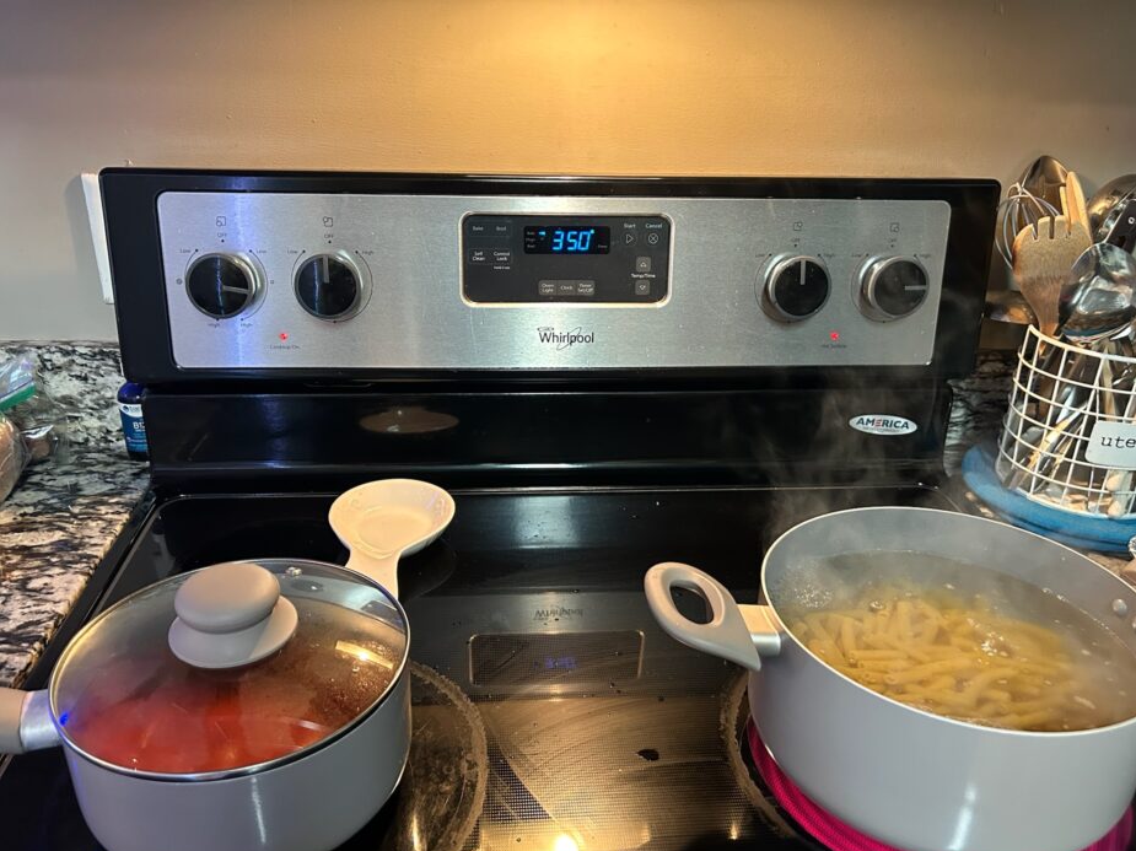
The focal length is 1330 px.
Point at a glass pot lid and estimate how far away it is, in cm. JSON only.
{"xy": [230, 668], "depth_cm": 75.2}
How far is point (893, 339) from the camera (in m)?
1.115
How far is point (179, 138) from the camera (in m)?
1.115
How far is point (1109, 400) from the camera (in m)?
1.048
